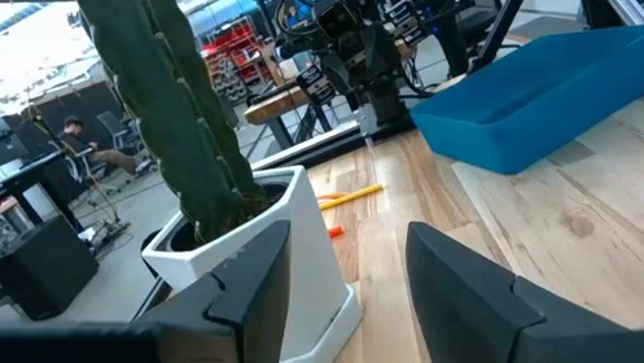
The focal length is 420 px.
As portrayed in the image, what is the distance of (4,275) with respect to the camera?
9.574 ft

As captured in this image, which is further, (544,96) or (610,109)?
(610,109)

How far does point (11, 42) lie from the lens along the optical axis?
12.741 ft

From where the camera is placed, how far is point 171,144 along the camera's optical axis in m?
0.291

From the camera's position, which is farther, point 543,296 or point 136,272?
point 136,272

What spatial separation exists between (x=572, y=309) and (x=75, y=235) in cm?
396.7

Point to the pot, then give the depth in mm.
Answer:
[312,272], 320 mm

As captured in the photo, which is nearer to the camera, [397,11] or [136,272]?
[397,11]

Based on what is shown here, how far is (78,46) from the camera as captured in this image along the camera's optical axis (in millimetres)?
4209

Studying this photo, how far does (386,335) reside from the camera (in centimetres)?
33.9

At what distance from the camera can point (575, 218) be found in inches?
14.26

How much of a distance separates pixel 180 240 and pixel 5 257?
10.804 ft

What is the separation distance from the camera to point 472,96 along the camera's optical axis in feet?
2.024

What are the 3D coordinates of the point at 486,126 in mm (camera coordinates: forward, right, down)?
(439, 172, -58)

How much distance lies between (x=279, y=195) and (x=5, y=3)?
15.820ft

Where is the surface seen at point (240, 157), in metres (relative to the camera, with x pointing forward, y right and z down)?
(0.330, -0.064, -0.019)

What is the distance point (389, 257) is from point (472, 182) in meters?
0.144

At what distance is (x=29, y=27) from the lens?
3.960 meters
